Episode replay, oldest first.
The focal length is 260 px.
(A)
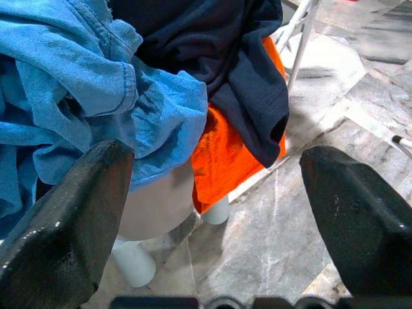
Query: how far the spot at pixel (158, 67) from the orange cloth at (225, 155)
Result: ~9 centimeters
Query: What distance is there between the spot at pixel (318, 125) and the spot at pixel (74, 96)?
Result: About 99 centimeters apart.
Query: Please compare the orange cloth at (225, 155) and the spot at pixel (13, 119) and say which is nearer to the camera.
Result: Pretty sure it's the spot at pixel (13, 119).
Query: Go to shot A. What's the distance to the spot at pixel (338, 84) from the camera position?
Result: About 113 centimeters from the camera.
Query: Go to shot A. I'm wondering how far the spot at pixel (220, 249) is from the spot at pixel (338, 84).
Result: They're about 88 centimeters apart.
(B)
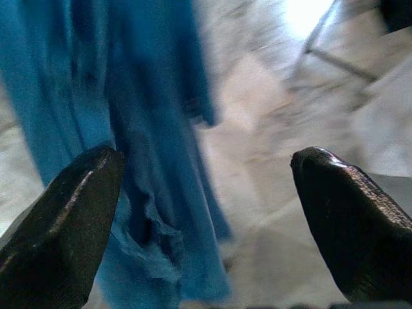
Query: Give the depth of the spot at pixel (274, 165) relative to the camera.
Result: Estimated at 85 centimeters.
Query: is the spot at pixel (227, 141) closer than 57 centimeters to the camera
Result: no
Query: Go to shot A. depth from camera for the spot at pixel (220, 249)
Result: Roughly 72 centimeters from the viewpoint.
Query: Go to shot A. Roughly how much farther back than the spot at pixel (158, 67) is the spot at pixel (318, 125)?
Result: The spot at pixel (318, 125) sits 80 centimeters further back.
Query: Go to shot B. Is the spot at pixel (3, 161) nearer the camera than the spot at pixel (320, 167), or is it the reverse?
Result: The spot at pixel (320, 167) is in front.
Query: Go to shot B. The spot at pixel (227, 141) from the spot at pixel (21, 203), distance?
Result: Somewhere around 65 centimeters.
